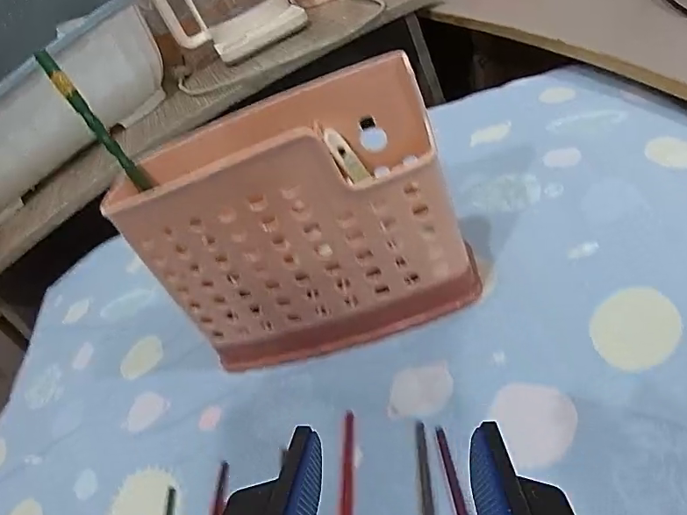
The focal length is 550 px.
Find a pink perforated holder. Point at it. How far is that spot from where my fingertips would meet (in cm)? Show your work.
Where the fingertips would meet: at (399, 460), depth ≈ 12.9 cm
Pink perforated holder: at (286, 260), depth ≈ 30.5 cm
Forward = object depth - fingertip depth = 30.5 - 12.9 = 17.6 cm
Right of the fingertips ≈ -6.3 cm
Down from the fingertips ≈ -6.5 cm
Total distance = √(forward² + right² + down²) = √(17.6² + (-6.3)² + (-6.5)²) = 19.8 cm
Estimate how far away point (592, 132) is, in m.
0.42
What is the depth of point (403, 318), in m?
0.34
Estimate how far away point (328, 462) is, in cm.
29.4
